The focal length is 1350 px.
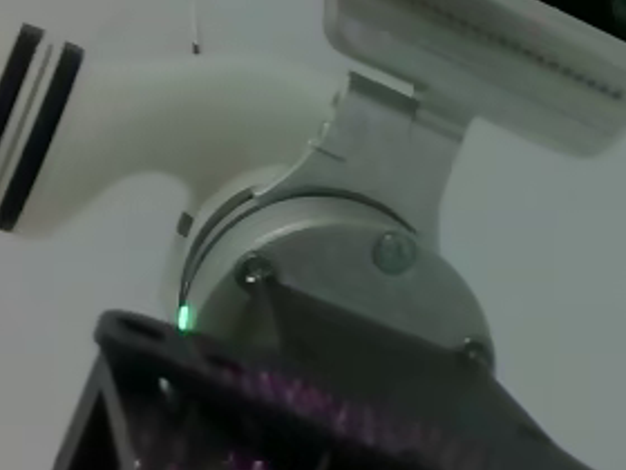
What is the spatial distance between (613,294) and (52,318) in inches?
12.33

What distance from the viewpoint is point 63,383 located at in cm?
73.4

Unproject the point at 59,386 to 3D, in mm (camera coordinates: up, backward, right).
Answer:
(-81, -735, -135)

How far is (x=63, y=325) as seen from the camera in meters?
0.730

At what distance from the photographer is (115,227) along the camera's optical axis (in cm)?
72.7

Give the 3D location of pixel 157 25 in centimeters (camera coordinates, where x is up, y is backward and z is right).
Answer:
(10.7, -71.5, -7.9)

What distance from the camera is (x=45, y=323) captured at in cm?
72.9

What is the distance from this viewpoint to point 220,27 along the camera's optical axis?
2.361 feet

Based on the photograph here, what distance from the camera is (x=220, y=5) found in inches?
28.27

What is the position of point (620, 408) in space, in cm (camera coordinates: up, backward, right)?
(-10.1, -77.9, 18.0)

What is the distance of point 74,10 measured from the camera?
27.88 inches

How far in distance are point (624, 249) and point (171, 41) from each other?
0.913 ft

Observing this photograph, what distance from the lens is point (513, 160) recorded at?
0.752 meters

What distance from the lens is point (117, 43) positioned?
2.340 feet
